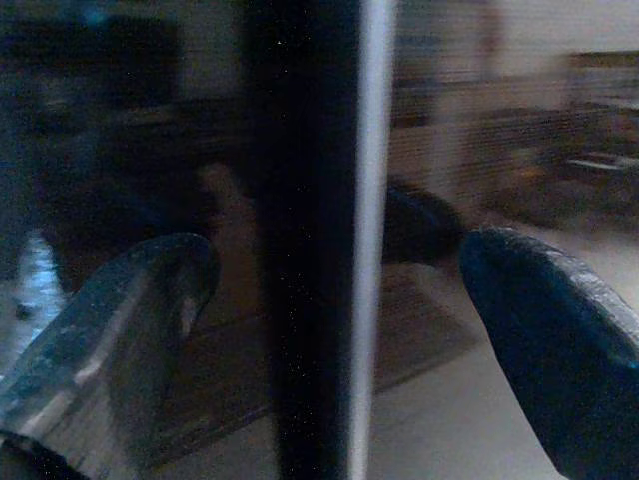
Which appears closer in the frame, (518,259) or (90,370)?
(90,370)

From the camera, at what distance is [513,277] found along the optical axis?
0.254ft

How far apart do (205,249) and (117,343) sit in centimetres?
4.1

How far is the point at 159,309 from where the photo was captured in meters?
0.072

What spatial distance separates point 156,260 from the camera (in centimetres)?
7.4

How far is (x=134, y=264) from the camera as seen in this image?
7.2 centimetres

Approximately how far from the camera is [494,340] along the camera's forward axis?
8.7 centimetres

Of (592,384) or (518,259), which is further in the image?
(518,259)

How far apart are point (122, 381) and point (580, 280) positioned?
7.8 centimetres

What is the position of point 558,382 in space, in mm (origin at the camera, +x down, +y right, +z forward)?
(24, 38, 64)

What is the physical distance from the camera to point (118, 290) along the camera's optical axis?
65mm

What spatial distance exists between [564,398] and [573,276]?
0.84 inches

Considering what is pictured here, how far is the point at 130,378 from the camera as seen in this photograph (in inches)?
2.42

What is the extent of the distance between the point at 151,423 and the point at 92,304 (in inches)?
0.89

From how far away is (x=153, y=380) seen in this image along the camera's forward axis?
68mm

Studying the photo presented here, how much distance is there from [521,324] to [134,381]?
0.216 ft

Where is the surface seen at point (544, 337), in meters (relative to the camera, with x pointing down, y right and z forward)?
(0.017, 0.036, 0.065)

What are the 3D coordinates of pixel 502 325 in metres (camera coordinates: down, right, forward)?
(0.018, 0.036, 0.080)

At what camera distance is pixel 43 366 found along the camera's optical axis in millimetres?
54
